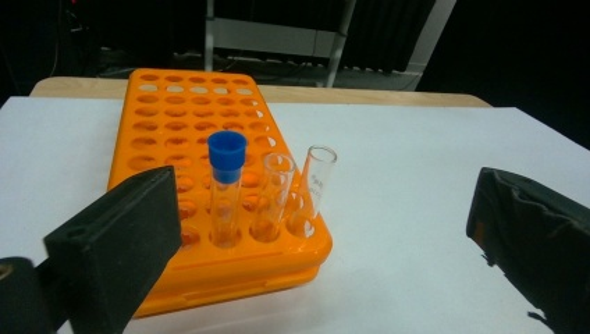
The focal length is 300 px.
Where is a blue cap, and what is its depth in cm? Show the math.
Position in the image: (226, 142)
Edge pixels: (226, 131), (226, 183)
Size in the image = 183 - 131 = 52 px
Actual size ≈ 2.3 cm
Depth = focal length * actual size / size in the image = 300 * 2.3 / 52 = 13.3 cm
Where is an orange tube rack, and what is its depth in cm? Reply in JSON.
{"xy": [182, 105], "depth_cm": 26.8}
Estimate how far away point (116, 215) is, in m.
0.062
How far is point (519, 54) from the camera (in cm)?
107.8
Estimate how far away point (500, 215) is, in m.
0.074
